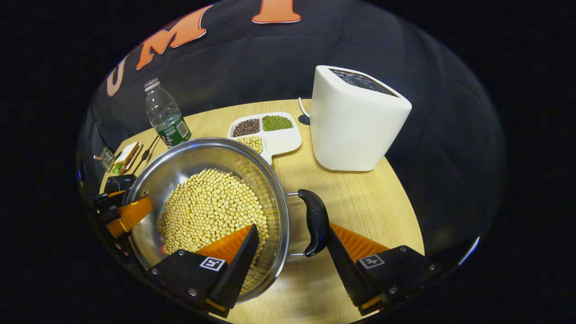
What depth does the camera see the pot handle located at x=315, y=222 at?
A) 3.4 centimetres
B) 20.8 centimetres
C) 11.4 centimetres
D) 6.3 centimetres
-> C)
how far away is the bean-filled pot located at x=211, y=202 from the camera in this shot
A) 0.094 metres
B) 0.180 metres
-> B)
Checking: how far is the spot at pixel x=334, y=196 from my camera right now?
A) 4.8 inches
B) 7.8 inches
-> B)
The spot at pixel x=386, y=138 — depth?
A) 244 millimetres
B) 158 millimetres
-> B)
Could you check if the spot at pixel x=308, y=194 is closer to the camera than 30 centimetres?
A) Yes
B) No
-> A)
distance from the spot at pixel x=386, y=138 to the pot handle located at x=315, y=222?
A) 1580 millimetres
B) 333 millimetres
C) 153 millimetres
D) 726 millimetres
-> C)
